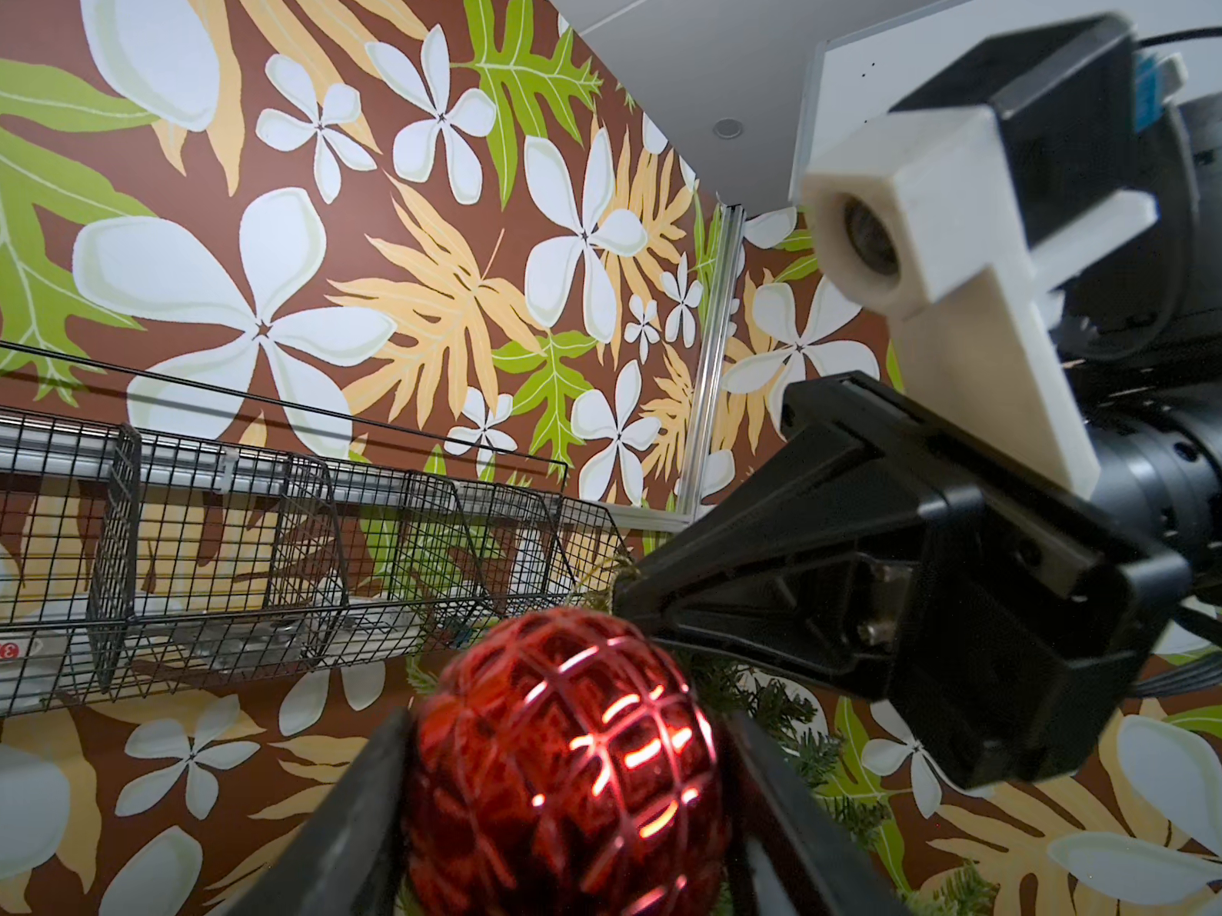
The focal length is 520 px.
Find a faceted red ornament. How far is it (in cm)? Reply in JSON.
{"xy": [564, 812], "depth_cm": 6.5}
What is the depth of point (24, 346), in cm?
30.4
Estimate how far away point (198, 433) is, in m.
0.401
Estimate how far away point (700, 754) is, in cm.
7.6
